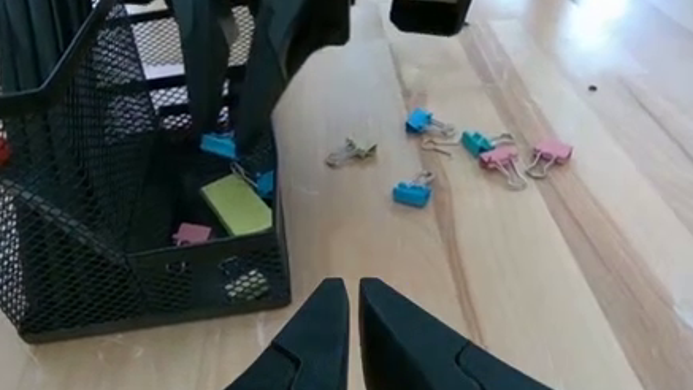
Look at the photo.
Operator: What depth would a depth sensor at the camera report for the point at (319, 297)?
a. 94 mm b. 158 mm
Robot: a. 94 mm
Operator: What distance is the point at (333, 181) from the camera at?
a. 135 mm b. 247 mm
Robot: b. 247 mm
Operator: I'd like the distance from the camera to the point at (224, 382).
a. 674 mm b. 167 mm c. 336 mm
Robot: b. 167 mm
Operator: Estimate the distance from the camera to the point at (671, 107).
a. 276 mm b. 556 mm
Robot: a. 276 mm
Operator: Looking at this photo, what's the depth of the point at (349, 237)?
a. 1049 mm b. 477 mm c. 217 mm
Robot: c. 217 mm
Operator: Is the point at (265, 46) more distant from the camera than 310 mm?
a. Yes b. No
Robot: b. No
